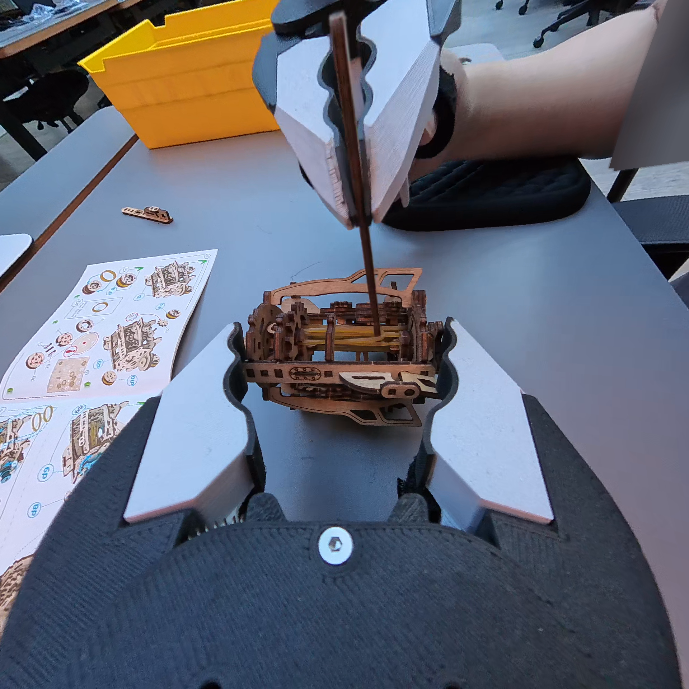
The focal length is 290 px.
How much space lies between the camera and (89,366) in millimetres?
219

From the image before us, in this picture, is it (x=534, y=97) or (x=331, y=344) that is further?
(x=534, y=97)

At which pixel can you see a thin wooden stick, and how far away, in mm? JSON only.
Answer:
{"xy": [367, 268], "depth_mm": 111}

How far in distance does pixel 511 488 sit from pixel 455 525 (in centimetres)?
1.6

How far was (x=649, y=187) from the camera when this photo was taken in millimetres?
1285

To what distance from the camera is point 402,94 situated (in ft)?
0.298

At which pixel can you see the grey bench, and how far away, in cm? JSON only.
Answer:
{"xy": [503, 335], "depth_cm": 19.2}

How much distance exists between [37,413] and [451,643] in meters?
0.285

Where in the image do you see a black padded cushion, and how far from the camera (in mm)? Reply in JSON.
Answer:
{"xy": [496, 193], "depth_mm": 241}

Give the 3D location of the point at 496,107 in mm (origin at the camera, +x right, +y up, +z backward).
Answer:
(114, 178, -217)

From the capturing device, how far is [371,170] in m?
0.087

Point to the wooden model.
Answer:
[337,350]

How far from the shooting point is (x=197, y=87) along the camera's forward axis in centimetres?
36.8

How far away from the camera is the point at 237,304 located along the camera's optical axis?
0.791ft

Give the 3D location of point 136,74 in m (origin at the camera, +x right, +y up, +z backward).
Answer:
(-0.256, 0.333, -0.356)

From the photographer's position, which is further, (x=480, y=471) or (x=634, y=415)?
(x=634, y=415)

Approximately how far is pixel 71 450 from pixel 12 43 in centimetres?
231.4

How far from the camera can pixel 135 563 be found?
2.03 inches

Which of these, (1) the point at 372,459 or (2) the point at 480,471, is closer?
(2) the point at 480,471

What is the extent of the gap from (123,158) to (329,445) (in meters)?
0.547

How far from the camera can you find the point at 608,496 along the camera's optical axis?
6.1cm
